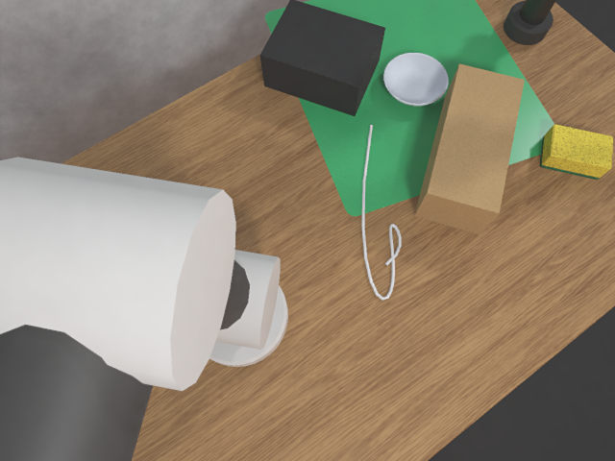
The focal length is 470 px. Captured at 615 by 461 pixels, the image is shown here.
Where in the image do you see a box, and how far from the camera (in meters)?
(471, 150), 0.665 meters

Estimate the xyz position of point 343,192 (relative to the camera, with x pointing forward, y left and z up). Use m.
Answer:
(0.734, -0.057, 0.060)

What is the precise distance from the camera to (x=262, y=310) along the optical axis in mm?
475

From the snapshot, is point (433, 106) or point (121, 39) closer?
point (433, 106)

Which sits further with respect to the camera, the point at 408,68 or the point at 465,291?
the point at 408,68

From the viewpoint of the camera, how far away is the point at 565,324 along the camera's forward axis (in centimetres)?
66.0

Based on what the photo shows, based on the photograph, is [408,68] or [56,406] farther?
[408,68]

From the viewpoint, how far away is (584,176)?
73.7 cm

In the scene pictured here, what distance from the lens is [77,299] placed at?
20.0 centimetres

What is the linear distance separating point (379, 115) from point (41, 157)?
85.2 centimetres

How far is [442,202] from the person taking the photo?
0.650 meters

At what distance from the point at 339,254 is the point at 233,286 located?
0.320 meters

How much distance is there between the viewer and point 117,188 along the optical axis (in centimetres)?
22.2

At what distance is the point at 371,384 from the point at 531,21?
0.664m

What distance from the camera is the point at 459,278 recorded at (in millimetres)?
684

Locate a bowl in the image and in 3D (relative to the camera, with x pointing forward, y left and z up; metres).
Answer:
(415,79), at (0.805, -0.187, 0.261)

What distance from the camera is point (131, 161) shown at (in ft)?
2.483

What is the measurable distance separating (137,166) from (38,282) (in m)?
0.589

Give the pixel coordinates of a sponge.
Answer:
(577, 152)

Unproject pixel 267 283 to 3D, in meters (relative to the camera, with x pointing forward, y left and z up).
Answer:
(0.482, 0.041, -0.055)
